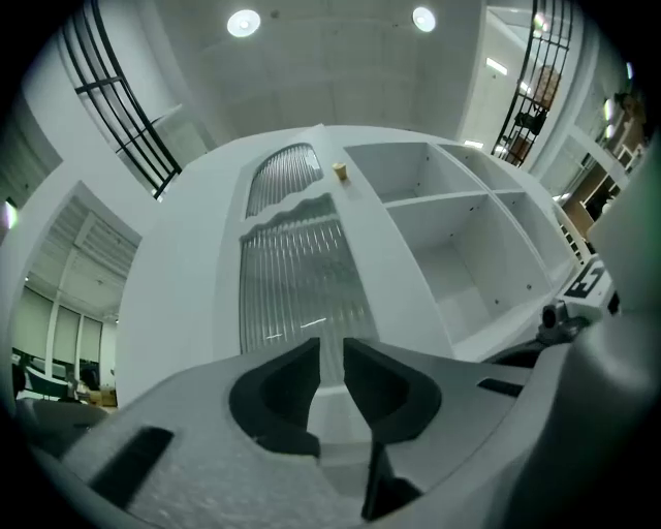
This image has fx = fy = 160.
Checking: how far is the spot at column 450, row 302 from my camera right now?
~417 millimetres
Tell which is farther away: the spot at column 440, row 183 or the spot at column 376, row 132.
the spot at column 376, row 132
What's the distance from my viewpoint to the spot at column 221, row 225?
~697 millimetres
